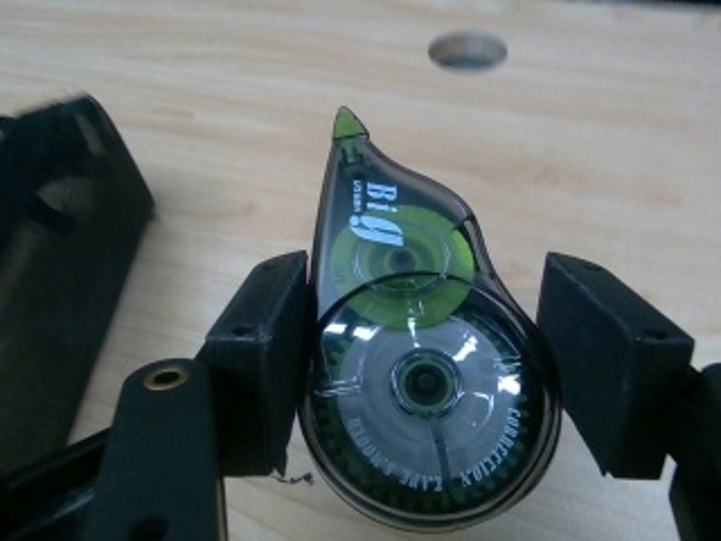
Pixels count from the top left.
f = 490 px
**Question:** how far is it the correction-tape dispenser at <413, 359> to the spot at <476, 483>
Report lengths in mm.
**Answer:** 21 mm or so.

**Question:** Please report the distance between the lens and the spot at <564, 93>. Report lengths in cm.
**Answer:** Roughly 27.3 cm from the viewpoint.

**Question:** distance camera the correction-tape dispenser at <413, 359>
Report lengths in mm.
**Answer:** 78 mm, roughly.

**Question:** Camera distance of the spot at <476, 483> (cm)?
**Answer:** Its depth is about 7.3 cm.

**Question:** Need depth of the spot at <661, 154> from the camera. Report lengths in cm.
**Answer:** It's 23.5 cm away.

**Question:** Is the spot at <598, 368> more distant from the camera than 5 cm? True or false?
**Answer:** True

